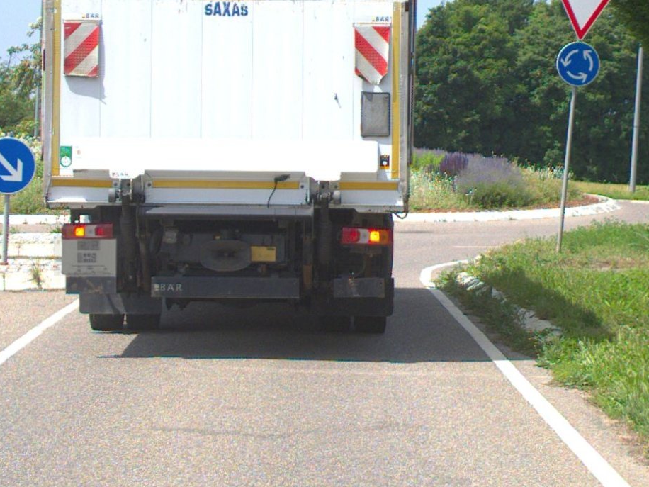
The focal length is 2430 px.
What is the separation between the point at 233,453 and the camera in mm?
11775

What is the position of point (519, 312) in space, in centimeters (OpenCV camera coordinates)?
(164, 58, 2039)

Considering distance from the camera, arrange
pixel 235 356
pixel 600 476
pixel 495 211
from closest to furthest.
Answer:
pixel 600 476
pixel 235 356
pixel 495 211

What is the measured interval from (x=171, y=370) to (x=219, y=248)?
1099 millimetres

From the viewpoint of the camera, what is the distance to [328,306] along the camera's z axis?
19097 millimetres

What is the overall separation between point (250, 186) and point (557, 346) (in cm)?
290

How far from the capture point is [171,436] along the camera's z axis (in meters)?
12.5

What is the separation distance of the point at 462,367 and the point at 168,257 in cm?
280

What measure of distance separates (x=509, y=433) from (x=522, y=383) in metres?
2.84

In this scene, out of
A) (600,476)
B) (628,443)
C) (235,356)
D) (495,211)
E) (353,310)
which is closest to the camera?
(600,476)

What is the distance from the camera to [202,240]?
1687 centimetres

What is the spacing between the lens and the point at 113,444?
39.6ft

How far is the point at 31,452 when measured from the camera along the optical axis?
11.7 m

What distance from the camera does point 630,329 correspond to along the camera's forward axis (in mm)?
18526

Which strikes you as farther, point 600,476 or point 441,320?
point 441,320

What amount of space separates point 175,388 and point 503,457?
3.59m

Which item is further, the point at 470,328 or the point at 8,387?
the point at 470,328

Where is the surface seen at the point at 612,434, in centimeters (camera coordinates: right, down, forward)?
(154, 102, 1300)

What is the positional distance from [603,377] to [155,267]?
335cm

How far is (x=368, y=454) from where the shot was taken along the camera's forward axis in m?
11.8

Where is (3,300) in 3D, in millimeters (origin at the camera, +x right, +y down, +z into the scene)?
(-3006, 534, 22752)

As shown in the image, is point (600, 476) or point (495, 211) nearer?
point (600, 476)

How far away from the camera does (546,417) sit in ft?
45.3
